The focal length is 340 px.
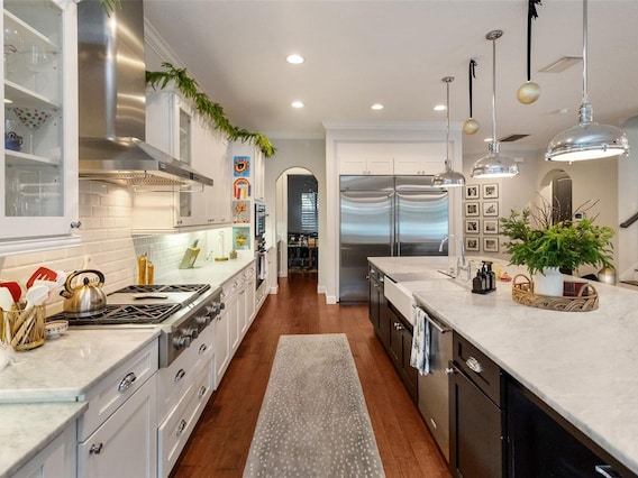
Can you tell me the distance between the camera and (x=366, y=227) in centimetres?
555

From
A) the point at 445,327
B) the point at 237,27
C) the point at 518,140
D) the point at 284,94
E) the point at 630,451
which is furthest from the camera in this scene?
the point at 518,140

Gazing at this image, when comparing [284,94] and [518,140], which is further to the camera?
[518,140]

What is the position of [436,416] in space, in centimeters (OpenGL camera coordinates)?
(68, -103, -196)

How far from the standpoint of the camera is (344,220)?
5551 mm

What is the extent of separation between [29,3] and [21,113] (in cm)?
41

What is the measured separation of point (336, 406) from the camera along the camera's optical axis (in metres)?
2.47

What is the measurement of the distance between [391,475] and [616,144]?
2.00 meters

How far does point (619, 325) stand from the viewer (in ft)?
4.98

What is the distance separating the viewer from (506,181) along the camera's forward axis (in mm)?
7364

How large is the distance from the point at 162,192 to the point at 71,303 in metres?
1.09

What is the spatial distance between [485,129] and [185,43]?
495cm

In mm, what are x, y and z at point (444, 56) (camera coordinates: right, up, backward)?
(1193, 1736, -3214)

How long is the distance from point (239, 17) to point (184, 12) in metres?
0.40

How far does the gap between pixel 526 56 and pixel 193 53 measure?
3134 mm

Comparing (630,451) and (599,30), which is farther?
(599,30)

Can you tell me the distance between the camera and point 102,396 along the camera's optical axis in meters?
1.15

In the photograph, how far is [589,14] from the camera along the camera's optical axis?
2561 mm

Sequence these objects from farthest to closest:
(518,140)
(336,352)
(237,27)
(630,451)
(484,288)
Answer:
1. (518,140)
2. (336,352)
3. (237,27)
4. (484,288)
5. (630,451)

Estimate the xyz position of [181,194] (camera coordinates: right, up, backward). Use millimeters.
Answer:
(-1110, 358, -2752)

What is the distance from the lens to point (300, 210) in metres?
10.0

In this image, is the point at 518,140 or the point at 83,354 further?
the point at 518,140

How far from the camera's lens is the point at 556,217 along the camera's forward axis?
7.66 ft
